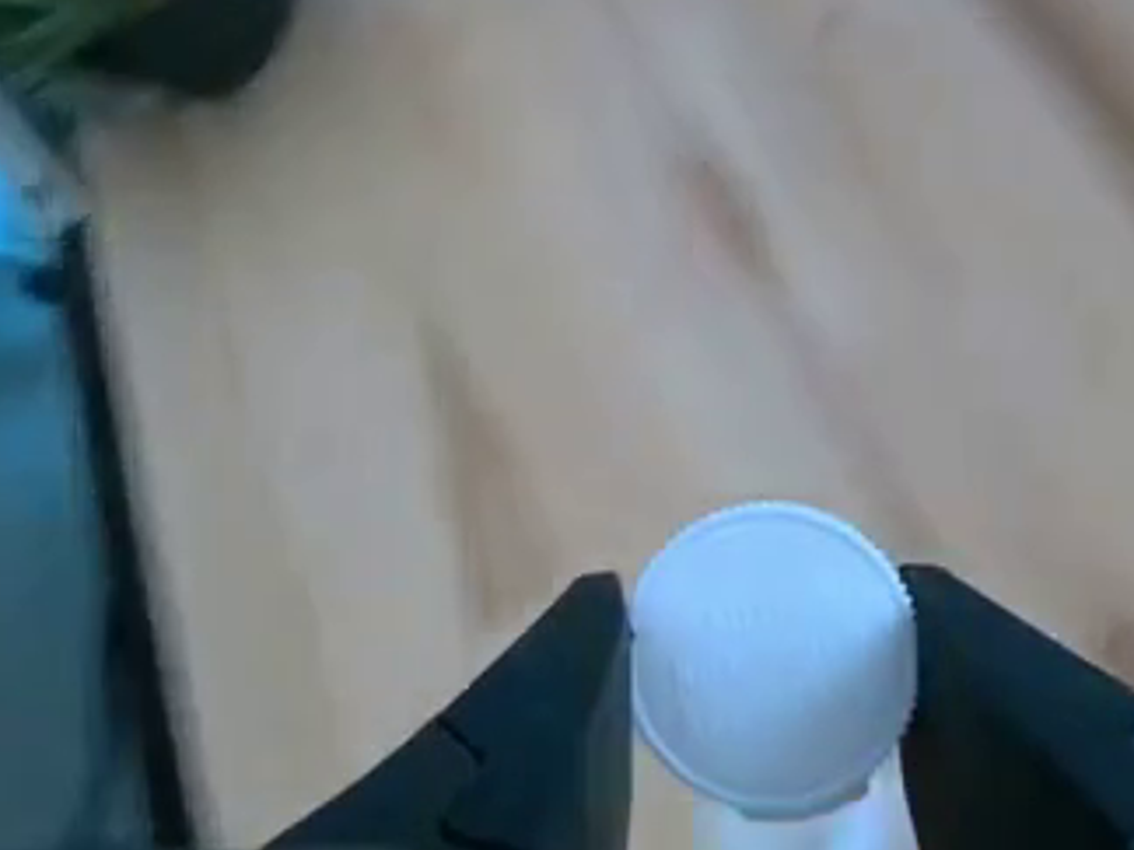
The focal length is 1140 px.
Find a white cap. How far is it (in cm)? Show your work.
Pixel: (771, 652)
Edge pixels: (773, 505), (773, 816)
Size in the image = 816 - 505 = 311 px
Real size ~ 2.6 cm
Depth = focal length * real size / size in the image = 1140 * 2.6 / 311 = 9.5 cm
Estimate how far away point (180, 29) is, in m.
0.396
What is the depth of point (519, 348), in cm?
35.0
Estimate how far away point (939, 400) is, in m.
0.295
